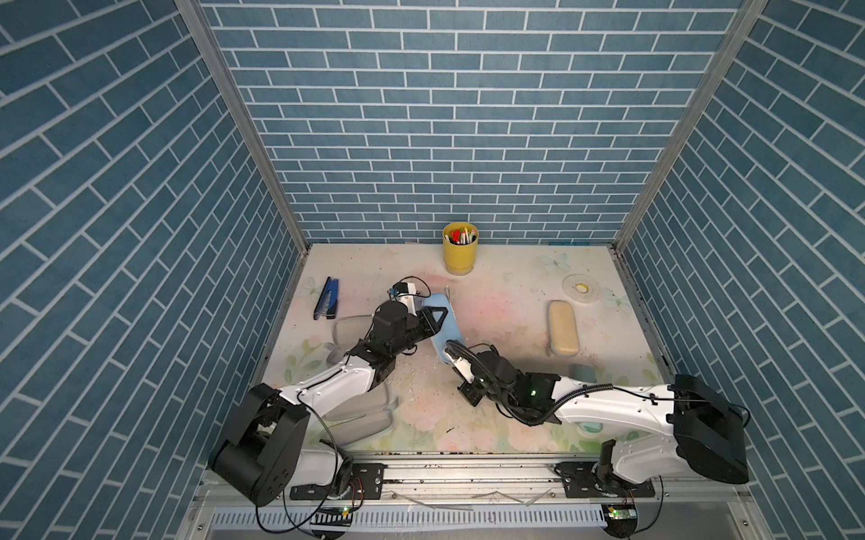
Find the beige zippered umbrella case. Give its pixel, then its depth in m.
(562, 329), 0.973 m
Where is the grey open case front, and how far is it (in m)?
(369, 417), 0.839 m
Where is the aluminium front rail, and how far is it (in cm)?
(495, 492), 74.2 cm
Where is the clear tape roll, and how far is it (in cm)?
(580, 288), 111.6 cm
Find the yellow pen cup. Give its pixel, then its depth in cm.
(461, 262), 112.0 cm
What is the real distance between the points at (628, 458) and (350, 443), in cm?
57.7
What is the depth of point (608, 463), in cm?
65.7
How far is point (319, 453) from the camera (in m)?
0.579
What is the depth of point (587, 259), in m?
1.219
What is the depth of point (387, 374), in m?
0.662
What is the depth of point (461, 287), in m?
1.116
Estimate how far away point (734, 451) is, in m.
0.440
